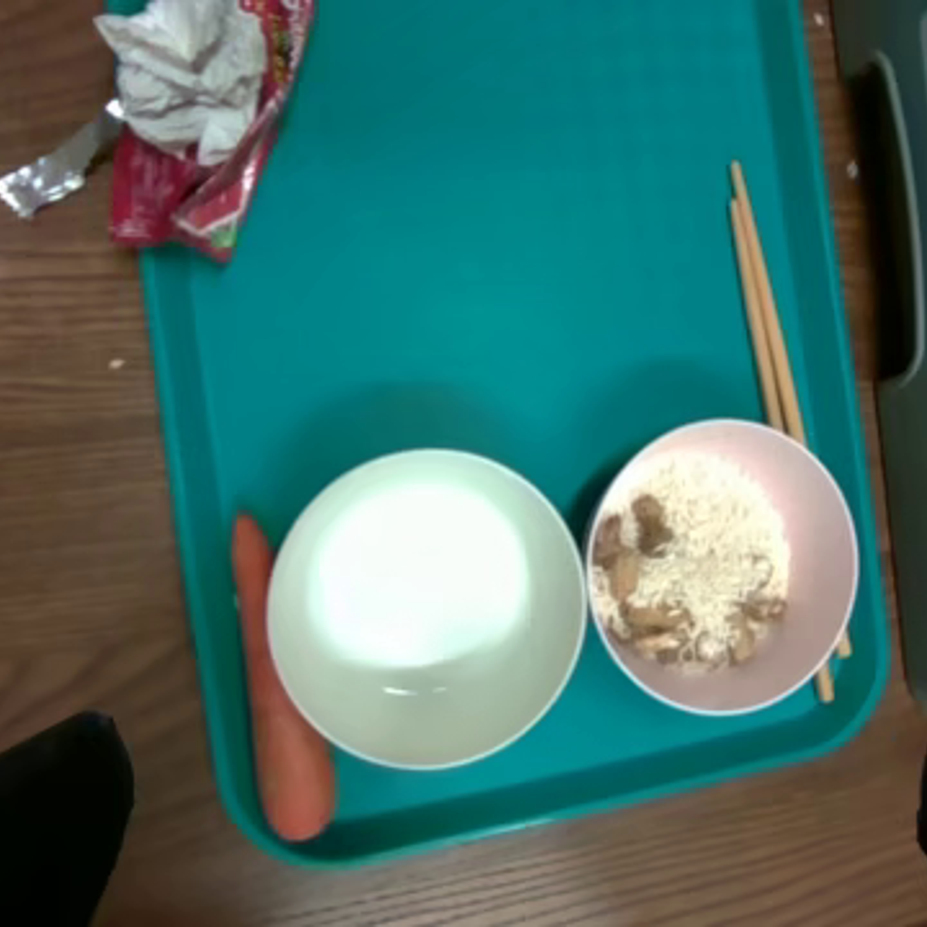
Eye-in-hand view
With respect to the gripper, is the pale pink bowl near [735, 691] located on the left or on the right? right
Depth reading at the carrot near [294, 750] (centimetres)? Digits only. 32.3
From the jaws, how far left or right is the carrot near [294, 750] (centimetres)? 9.0 left
After going 16 centimetres forward, am I still short of the pale pink bowl near [735, 691]? yes
